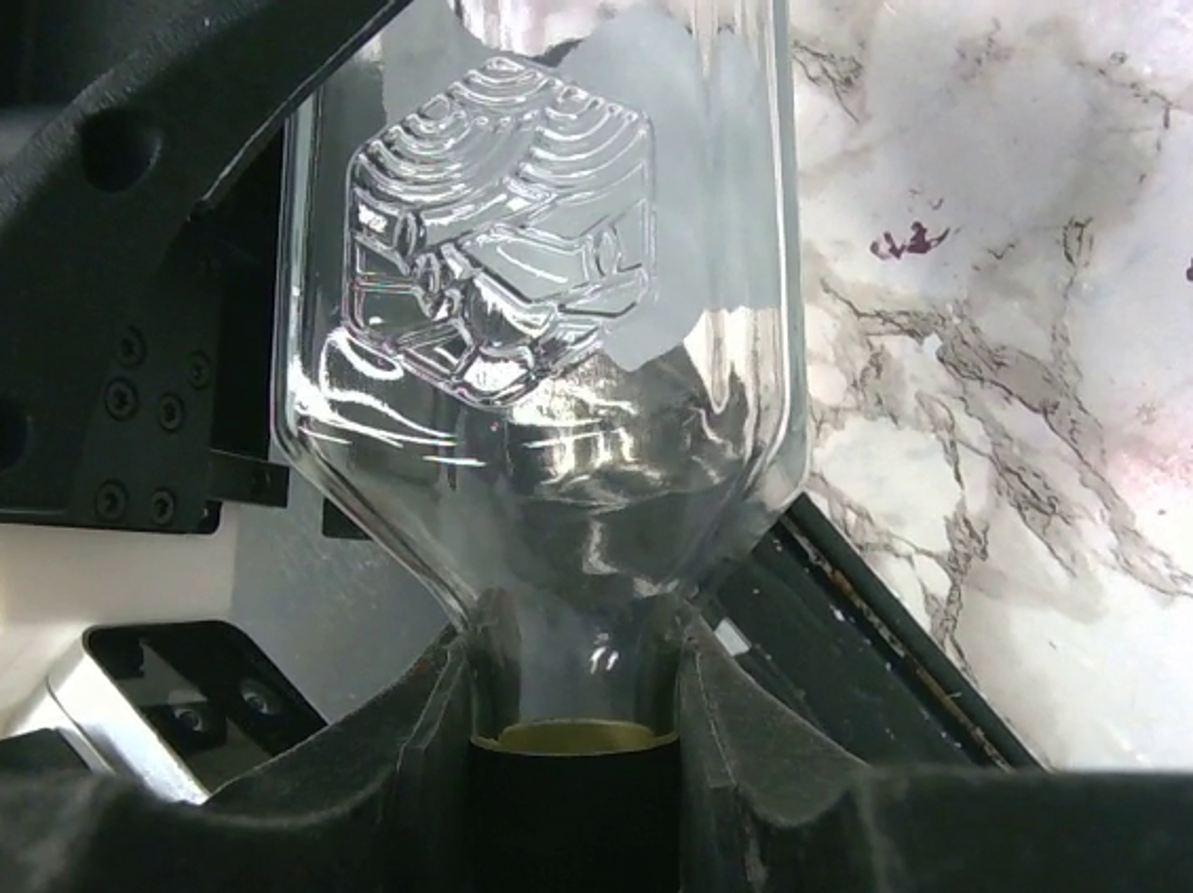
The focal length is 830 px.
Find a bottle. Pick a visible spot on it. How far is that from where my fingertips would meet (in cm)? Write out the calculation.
Where the fingertips would meet: pixel (590, 621), depth ≈ 14.9 cm
Bottle: pixel (539, 370), depth ≈ 11.8 cm
Forward = object depth - fingertip depth = 11.8 - 14.9 = -3.1 cm
Right of the fingertips ≈ -0.6 cm
Down from the fingertips ≈ -4.0 cm
Distance = √(forward² + right² + down²) = √((-3.1)² + (-0.6)² + (-4.0)²) = 5.1 cm
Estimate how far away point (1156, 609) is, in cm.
25.1
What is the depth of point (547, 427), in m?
0.118
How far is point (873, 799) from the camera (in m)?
0.034
